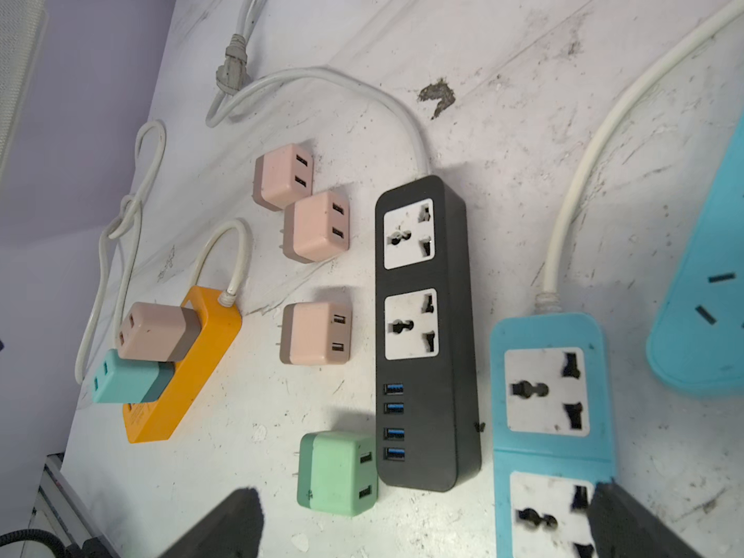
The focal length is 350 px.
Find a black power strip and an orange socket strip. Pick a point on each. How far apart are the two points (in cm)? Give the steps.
Black power strip: at (425, 348), depth ~ 18.6 cm
Orange socket strip: at (151, 418), depth ~ 32.8 cm
Difference across the image ~ 26.5 cm
Depth difference = 32.8 - 18.6 = 14.2 cm
Distance = sqrt(difference across the image**2 + depth difference**2) = sqrt(26.5**2 + 14.2**2) = 30.1 cm
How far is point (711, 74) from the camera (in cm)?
16.7
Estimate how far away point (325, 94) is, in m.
0.32
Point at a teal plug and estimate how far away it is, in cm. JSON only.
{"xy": [126, 381], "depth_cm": 28.8}
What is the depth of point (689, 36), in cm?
17.0
